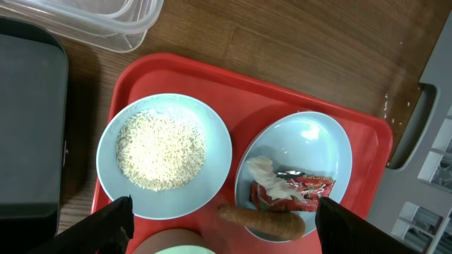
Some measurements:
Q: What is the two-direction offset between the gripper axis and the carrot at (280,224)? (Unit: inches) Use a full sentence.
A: The sideways and vertical offset from the gripper's axis to the carrot at (280,224) is 2.6 inches to the right and 6.2 inches down.
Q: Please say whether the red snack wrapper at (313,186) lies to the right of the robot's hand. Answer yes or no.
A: yes
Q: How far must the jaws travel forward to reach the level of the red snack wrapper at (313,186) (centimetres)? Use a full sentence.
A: The along-axis distance from the fingertips to the red snack wrapper at (313,186) works out to 18.3 centimetres.
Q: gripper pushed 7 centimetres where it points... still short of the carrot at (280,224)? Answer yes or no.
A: yes
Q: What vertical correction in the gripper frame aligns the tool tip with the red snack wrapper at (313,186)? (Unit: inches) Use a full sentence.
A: The up/down offset of the red snack wrapper at (313,186) from the tool axis, in the tool frame, is 5.7 inches down.
